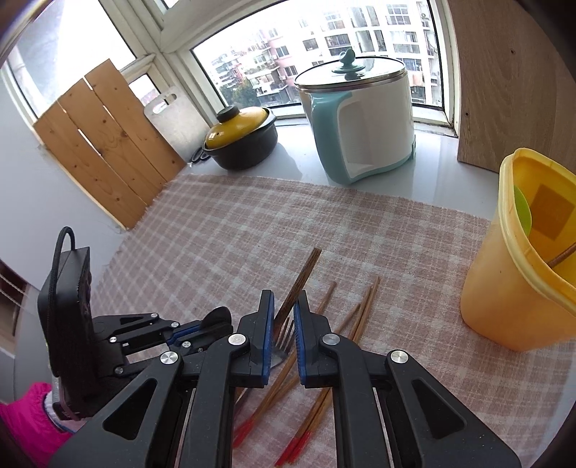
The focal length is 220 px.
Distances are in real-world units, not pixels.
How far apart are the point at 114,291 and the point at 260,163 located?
1.479 ft

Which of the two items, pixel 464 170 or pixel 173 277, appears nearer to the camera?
pixel 464 170

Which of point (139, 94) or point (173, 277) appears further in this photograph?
point (139, 94)

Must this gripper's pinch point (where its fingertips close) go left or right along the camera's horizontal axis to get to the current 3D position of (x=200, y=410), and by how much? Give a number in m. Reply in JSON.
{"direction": "left", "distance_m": 0.024}

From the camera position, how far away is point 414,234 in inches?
9.06

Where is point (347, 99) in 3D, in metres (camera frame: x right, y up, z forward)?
(0.072, 0.157, 0.205)

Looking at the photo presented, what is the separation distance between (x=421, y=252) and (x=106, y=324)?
1.095 feet

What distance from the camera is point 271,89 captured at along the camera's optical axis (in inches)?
19.62

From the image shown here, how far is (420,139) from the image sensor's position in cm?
31.7

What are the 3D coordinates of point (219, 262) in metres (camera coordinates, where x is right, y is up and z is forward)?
(-0.097, -0.034, 0.321)

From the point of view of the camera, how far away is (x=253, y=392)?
19.6cm

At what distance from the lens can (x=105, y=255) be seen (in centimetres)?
47.6

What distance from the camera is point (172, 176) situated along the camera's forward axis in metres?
0.59

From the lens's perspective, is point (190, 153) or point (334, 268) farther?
point (190, 153)

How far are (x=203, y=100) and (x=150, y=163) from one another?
0.855ft

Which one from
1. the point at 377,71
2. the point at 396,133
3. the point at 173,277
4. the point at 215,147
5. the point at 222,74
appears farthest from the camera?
the point at 222,74

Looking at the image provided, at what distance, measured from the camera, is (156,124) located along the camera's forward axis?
48.9cm

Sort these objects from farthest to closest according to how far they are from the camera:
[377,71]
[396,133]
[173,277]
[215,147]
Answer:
[215,147], [173,277], [396,133], [377,71]

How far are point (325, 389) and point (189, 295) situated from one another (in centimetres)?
23.4

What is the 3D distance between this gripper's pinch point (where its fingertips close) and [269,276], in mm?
147

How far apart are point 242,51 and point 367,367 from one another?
0.65 m

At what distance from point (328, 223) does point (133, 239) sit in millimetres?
498

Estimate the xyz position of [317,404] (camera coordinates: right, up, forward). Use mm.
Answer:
(32, -155, 165)

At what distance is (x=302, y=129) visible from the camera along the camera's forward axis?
0.47 metres

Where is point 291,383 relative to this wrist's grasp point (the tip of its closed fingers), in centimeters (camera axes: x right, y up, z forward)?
(0.7, -10.8, 6.0)

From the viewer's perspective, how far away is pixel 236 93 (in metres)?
0.56

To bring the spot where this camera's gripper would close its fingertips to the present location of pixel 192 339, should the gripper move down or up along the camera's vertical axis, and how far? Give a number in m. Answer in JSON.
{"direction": "down", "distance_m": 0.046}
